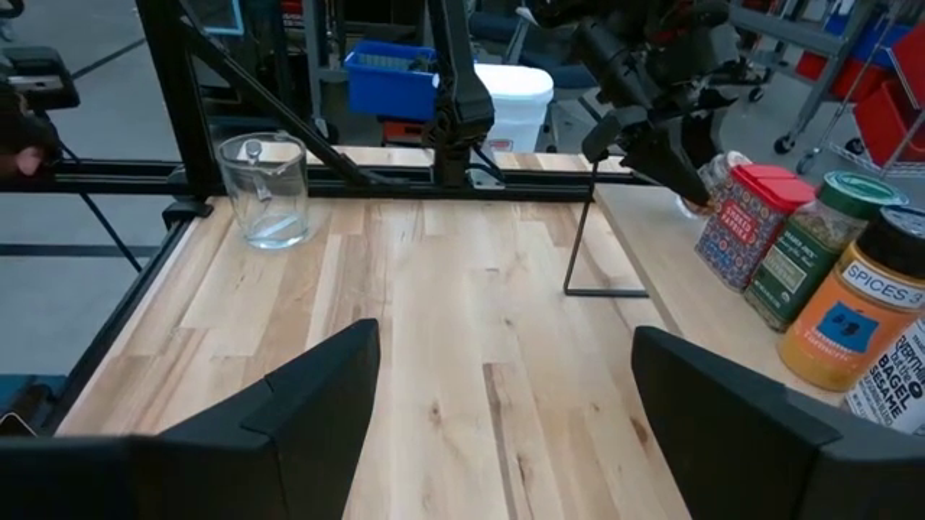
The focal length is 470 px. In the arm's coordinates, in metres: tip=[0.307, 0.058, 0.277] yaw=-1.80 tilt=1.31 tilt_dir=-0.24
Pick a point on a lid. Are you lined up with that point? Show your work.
Lid: at (891, 240)
Going straight down, the gripper lands: below the picture
Offset right in the picture ≈ 0.216 m
Offset up in the picture ≈ 0.127 m
Picture right, in the arm's axes = (cos(yaw), sin(yaw)) = (cos(-1.80), sin(-1.80)) = (-0.227, -0.974)
Picture up, in the arm's axes = (-sin(yaw), cos(yaw)) = (0.974, -0.227)
Move = offset right * picture right + offset up * picture up = 0.216 * (-0.227, -0.974) + 0.127 * (0.974, -0.227) = (0.075, -0.239) m
Goal = tip + move = (0.307, 0.058) + (0.075, -0.239) = (0.382, -0.181) m
Length of the move = sqrt(0.075^2 + (-0.239)^2) = 0.250 m
Lined up (within 0.02 m)? 0.250 >= 0.02, so no
